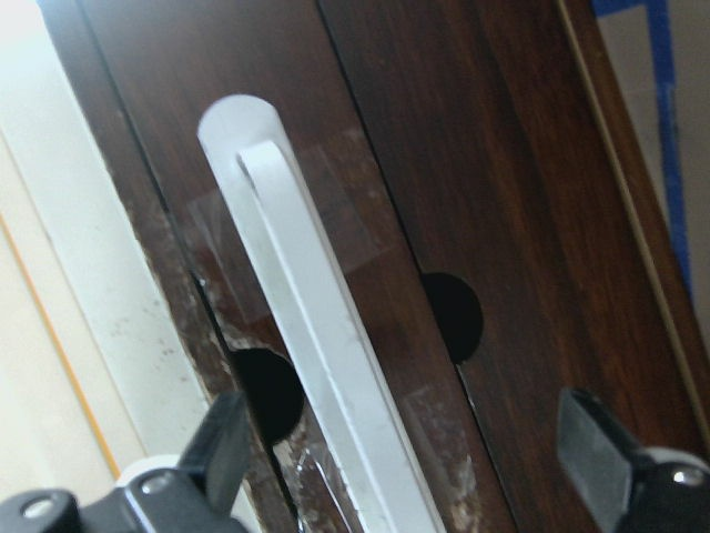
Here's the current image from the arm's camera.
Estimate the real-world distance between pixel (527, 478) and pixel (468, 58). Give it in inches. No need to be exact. 7
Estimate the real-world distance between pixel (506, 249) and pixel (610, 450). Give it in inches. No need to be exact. 5
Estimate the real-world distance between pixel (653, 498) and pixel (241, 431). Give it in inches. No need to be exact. 4
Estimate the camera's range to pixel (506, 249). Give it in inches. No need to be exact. 8
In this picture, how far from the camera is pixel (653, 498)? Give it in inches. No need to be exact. 4
